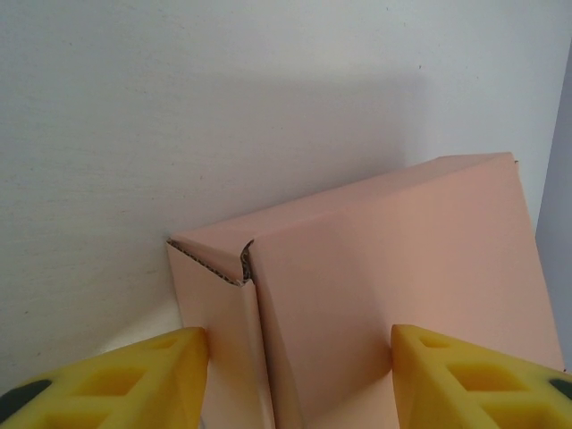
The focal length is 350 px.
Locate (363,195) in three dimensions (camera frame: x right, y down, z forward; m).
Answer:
(0.023, -0.005, 0.100)

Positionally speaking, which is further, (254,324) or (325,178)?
(325,178)

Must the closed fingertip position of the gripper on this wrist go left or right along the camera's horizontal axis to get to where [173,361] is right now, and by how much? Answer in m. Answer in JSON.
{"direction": "left", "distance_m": 0.024}

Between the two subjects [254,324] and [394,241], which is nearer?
[254,324]

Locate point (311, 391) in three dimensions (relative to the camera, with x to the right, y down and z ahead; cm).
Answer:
(0.6, 3.8, 7.4)

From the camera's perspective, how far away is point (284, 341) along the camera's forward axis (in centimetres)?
7.2

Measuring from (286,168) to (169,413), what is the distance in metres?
0.09

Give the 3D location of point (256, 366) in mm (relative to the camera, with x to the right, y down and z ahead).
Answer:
(-6, 32, 74)

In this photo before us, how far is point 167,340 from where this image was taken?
0.270 ft

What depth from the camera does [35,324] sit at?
80 mm

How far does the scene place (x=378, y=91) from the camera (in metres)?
0.17

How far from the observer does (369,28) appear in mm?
156

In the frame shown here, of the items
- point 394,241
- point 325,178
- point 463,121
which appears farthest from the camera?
point 463,121

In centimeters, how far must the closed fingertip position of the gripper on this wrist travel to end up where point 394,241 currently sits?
3.9

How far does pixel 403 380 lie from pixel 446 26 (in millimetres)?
215

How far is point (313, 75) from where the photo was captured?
13.4cm

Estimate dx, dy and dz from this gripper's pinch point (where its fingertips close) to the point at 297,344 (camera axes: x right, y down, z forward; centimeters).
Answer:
(0.1, -0.7, -2.0)

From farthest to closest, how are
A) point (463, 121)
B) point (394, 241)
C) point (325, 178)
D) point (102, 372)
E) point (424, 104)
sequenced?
1. point (463, 121)
2. point (424, 104)
3. point (325, 178)
4. point (394, 241)
5. point (102, 372)

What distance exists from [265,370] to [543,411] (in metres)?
0.05

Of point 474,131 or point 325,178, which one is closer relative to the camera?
point 325,178

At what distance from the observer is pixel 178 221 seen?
0.10 meters

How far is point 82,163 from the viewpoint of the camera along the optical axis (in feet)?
0.27

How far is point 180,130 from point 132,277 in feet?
0.14

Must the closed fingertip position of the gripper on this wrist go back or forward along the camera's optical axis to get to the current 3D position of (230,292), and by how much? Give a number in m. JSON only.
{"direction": "back", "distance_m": 0.019}

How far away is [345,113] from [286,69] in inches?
1.54

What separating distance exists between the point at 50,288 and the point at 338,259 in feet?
0.22

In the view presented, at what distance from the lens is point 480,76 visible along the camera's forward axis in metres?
0.27
